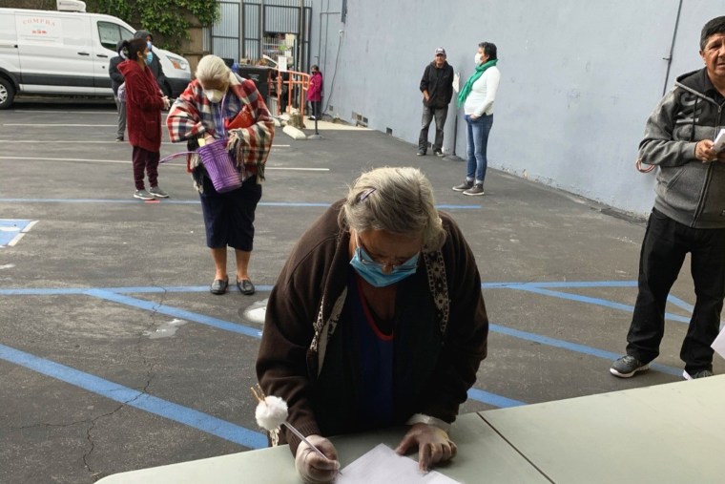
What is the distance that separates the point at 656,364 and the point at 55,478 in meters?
3.34

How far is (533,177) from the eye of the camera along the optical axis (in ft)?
30.7

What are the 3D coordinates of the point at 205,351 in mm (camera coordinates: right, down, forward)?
(-943, 659, 3760)

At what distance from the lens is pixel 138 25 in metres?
18.6

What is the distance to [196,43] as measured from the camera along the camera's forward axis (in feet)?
64.2

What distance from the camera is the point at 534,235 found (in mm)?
6562

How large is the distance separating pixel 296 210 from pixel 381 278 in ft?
18.1

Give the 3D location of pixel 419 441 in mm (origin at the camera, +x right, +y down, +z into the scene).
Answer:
(156, 549, 1723)

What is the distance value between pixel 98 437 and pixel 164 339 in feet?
3.52

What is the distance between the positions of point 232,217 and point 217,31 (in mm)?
16951

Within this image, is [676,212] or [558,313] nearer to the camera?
[676,212]

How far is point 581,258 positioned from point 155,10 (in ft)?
54.5

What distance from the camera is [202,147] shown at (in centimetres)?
416

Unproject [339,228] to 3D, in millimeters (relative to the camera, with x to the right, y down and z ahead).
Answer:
(-65, -37, 1732)

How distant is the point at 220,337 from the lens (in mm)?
3963

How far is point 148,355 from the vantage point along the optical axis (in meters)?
3.69

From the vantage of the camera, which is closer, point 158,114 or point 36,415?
point 36,415

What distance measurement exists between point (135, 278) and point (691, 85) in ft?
13.1

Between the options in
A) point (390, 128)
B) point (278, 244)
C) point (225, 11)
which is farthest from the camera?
point (225, 11)

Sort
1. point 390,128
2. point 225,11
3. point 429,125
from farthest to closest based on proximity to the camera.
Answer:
point 225,11, point 390,128, point 429,125

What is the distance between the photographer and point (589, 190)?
828cm

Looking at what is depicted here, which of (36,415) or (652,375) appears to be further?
(652,375)

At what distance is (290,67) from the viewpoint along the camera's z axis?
1897cm
